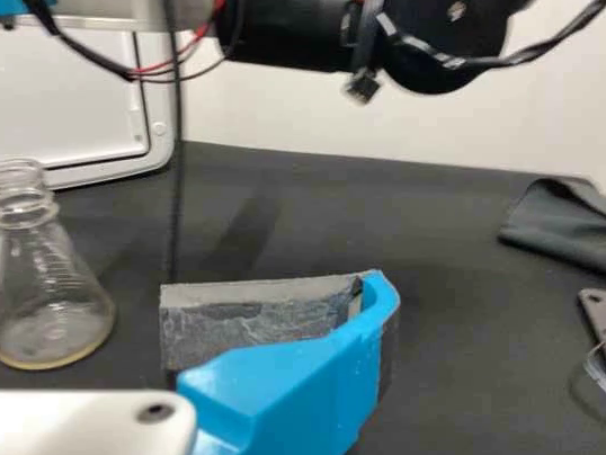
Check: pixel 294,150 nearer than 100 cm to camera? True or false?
True
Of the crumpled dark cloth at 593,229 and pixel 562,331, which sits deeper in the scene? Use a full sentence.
Checking the crumpled dark cloth at 593,229 against pixel 562,331, the farther from the camera turns out to be the crumpled dark cloth at 593,229.
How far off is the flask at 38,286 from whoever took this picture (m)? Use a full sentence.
The flask at 38,286 has a depth from the camera of 0.336 m.
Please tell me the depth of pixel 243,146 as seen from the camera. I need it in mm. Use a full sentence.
From the viewpoint of this photo, pixel 243,146 is 759 mm away.
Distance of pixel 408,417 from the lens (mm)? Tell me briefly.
Measured from the camera, pixel 408,417 is 317 mm away.
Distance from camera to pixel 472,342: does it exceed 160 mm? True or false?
True
